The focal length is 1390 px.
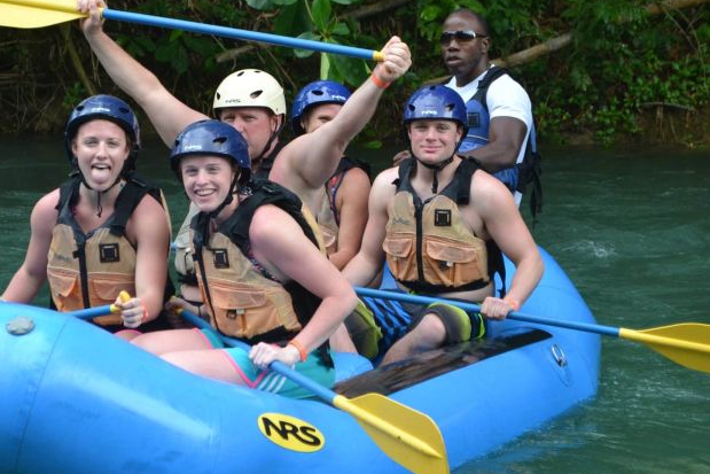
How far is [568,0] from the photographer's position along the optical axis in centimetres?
1070

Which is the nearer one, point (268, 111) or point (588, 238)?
point (268, 111)

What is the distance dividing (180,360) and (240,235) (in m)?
0.36

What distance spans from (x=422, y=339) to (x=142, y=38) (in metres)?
6.60

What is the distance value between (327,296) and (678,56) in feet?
26.0

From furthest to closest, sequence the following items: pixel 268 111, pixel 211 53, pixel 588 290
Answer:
pixel 211 53 > pixel 588 290 > pixel 268 111

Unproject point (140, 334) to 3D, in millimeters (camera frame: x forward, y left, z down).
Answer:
(3676, 570, 259)

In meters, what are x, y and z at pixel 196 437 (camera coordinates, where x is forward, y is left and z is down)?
(3.07, 0.35, 0.44)

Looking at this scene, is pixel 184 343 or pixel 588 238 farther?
pixel 588 238

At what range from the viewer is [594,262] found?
6.91 meters

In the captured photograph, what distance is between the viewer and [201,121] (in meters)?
3.72

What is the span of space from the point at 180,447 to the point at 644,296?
3.58 m

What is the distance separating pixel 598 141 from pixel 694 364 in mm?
6510

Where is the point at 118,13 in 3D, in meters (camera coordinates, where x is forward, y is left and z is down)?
(4.28, 0.73, -0.69)

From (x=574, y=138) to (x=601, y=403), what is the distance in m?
6.23

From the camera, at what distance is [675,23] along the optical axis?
34.9 feet

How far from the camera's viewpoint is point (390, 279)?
4.91m

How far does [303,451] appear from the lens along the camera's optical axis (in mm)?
3300

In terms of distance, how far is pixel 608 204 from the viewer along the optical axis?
8.23 metres

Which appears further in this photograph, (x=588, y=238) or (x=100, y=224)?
(x=588, y=238)

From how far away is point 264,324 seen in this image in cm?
359

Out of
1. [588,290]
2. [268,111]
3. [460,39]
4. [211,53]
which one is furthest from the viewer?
[211,53]

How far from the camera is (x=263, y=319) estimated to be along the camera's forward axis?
141 inches
